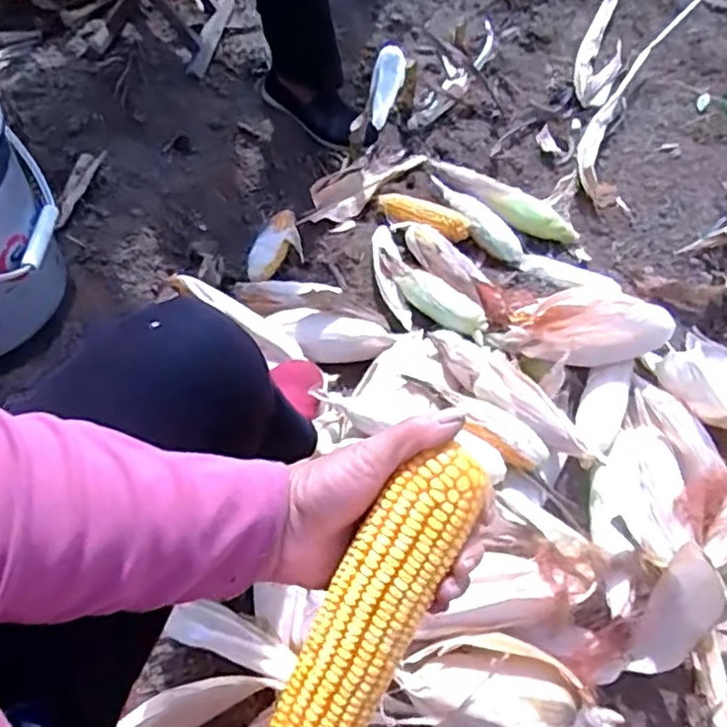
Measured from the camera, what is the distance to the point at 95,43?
1380mm

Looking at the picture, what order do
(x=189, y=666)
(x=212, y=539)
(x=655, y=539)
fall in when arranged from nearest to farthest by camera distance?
(x=212, y=539) → (x=189, y=666) → (x=655, y=539)

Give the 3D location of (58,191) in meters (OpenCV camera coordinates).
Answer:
(-0.549, -0.309, 1.197)

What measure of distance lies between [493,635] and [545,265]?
61.1 cm

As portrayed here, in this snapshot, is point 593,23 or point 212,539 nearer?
point 212,539

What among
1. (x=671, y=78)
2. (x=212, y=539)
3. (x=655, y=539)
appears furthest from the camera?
(x=671, y=78)

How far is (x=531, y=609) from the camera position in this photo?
687 millimetres

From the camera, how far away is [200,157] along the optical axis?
1226mm

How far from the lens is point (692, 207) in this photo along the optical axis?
1153mm

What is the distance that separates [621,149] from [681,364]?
567 millimetres

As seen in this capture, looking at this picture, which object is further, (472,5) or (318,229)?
(472,5)

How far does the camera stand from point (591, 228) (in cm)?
115.4

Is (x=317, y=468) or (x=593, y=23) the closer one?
(x=317, y=468)

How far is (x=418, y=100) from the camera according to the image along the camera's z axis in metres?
1.355

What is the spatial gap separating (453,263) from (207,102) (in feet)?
2.182

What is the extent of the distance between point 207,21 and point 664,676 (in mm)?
1501

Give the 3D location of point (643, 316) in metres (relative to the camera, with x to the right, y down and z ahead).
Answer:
(0.365, -0.062, 0.866)

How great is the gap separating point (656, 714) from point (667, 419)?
0.358 metres

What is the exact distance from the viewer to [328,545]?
0.357 m

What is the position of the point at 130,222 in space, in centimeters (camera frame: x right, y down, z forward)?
(-39.1, -23.7, 111.6)

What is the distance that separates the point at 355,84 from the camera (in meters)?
1.375

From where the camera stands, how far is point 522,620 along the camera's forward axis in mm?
692

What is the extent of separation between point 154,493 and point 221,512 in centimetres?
3.4
